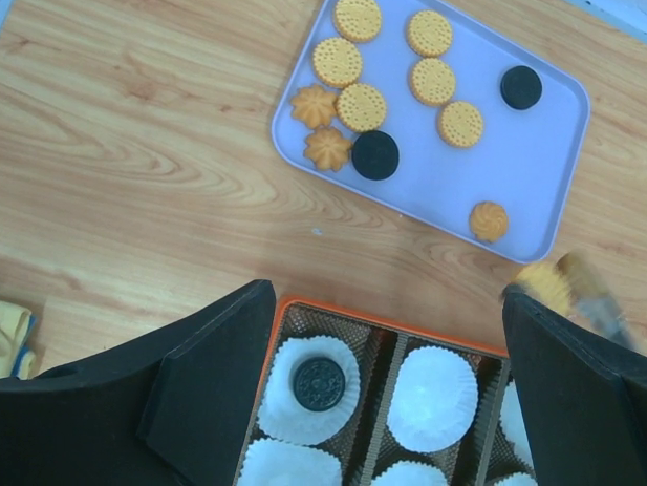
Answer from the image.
**Question:** Along the image's horizontal, which way should someone push the swirl cookie near (487, 215) to move it toward the golden cookie near (336, 55), left or right?
**Answer:** Left

**Question:** If air were blown at the lilac tray near (515, 170) from the outside inward toward the photo's middle, which way would the lilac tray near (515, 170) be pushed, right or left?
**Answer:** Left

**Question:** If detections are sorted by top-left-origin y in ascending order, which comes first, the golden cookie near (336, 55) or the swirl cookie near (487, 215)?
**Answer:** The golden cookie

**Question:** Which of right or left would make the claim 'the golden cookie near (336, 55) isn't on the gripper's ___' a lie, judging by the camera view?
**Answer:** Left

**Question:** If this photo were flipped upside down, would the swirl cookie near (487, 215) appear below the golden cookie near (336, 55)?
**Answer:** No

**Question:** Pulling the swirl cookie near (487, 215) to centre it in the picture: is the leading edge its right or left side?
**Answer:** Left

